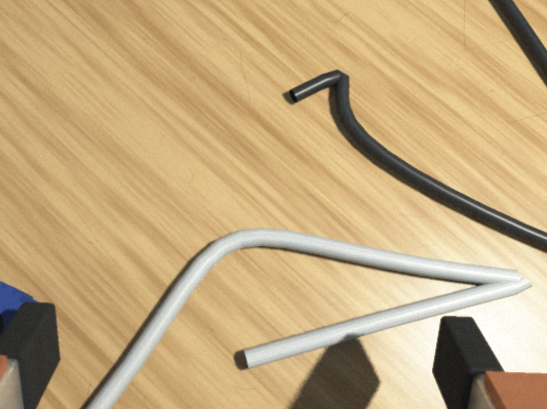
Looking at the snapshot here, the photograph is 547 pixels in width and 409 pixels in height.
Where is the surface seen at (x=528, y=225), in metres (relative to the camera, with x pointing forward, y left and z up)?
(0.223, -0.092, -0.007)

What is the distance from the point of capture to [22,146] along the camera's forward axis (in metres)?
0.215

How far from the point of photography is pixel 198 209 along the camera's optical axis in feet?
0.708

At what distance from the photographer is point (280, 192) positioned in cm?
22.1

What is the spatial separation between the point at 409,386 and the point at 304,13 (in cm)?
14.7

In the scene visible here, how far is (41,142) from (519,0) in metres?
0.202

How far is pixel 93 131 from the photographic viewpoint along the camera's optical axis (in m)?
0.220

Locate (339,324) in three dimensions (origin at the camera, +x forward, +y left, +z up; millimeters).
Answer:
(205, -22, -40)

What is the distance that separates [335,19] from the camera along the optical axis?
0.801 ft

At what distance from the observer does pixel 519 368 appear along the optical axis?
8.36 inches

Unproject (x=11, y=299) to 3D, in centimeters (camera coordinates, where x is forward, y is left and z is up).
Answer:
(17.8, 7.8, -2.8)

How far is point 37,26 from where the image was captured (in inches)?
9.03

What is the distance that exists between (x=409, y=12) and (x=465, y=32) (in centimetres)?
2.4

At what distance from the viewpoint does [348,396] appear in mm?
204

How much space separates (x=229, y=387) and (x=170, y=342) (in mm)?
24

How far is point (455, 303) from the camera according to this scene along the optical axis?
0.688 ft

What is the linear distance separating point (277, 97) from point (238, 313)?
0.083 m
